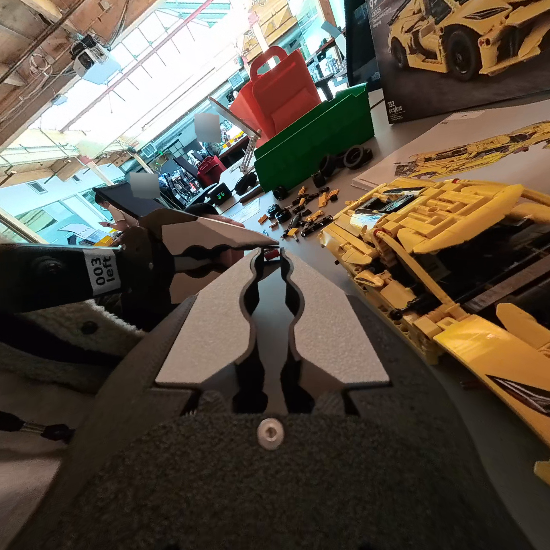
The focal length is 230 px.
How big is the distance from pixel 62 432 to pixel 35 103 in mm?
5845

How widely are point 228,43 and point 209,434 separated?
23.429 feet

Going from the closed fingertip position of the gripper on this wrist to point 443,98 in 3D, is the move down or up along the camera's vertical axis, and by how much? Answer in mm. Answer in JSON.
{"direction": "up", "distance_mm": 288}

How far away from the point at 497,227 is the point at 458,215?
0.121ft

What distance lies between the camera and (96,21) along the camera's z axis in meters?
3.53

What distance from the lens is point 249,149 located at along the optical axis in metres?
1.05

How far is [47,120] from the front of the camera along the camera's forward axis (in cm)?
442.9

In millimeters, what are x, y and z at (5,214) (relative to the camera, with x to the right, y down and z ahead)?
(-5048, -1126, 4328)

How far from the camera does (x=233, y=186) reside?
1.08m

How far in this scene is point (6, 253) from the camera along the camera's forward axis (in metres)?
0.14

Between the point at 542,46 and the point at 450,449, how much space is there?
18.59 inches

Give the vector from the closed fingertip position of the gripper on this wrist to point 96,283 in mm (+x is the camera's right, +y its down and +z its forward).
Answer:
(-148, 22, 40)

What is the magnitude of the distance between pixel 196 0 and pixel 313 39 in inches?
93.78

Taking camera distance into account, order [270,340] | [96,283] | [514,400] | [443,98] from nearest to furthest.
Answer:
[514,400], [96,283], [270,340], [443,98]

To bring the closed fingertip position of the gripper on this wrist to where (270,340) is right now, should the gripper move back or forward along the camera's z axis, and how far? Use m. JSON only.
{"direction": "forward", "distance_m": 0.096}

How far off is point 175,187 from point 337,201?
15.232 ft

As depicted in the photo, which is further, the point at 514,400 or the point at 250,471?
the point at 514,400

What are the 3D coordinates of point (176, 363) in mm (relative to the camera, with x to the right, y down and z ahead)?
(-29, 26, 68)

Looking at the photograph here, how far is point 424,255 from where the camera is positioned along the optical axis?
178 millimetres

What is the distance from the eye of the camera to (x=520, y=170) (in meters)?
0.20

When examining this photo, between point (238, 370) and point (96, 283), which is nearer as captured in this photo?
point (238, 370)

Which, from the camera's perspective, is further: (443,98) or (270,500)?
(443,98)

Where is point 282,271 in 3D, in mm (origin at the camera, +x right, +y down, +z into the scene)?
(4, -2, 127)

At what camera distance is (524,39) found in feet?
0.92

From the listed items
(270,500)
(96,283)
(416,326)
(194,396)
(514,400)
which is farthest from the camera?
(96,283)

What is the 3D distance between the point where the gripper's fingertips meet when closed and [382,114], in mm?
685

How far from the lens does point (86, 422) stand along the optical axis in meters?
0.06
